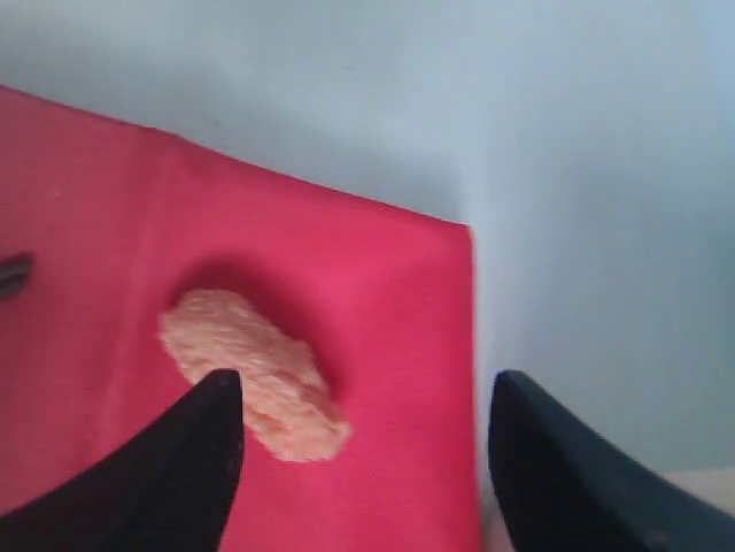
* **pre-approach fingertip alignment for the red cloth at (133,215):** left: 0.08 meters and up: 0.01 meters
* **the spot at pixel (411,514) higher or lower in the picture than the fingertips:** lower
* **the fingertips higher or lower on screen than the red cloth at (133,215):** lower
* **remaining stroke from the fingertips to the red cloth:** 0.10 meters
